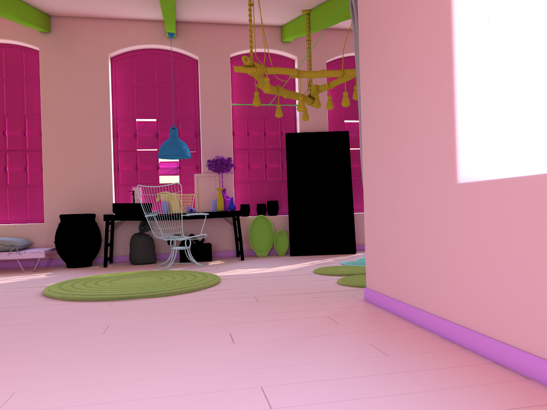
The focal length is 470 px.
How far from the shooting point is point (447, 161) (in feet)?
9.16

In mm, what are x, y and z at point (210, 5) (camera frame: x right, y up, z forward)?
(-855, 2798, 6449)

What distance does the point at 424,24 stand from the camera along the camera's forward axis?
3003 millimetres

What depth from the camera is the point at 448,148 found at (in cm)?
278

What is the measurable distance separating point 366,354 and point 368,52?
2.46 metres

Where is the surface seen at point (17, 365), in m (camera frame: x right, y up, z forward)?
(-1.39, -0.84, 2.58)

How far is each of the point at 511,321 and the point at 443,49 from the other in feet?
5.17

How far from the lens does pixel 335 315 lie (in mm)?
3551

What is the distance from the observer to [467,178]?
2715mm

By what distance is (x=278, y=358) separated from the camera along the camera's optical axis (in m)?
2.57

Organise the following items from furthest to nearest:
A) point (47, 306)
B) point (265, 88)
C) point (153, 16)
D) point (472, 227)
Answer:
point (153, 16) → point (265, 88) → point (47, 306) → point (472, 227)

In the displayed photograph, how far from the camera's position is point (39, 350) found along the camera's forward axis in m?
2.86

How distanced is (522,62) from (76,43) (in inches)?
283

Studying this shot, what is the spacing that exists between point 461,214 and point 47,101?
724cm

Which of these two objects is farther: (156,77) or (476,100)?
(156,77)

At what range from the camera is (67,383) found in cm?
228

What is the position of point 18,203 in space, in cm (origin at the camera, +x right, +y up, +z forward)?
(-426, 11, 791)

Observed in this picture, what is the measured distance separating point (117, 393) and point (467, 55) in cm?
257

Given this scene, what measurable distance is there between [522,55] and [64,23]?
737 centimetres

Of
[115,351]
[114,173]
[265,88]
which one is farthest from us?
[114,173]

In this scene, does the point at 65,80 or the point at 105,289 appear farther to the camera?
the point at 65,80

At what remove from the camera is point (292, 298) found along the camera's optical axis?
429 centimetres

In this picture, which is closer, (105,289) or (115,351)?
(115,351)
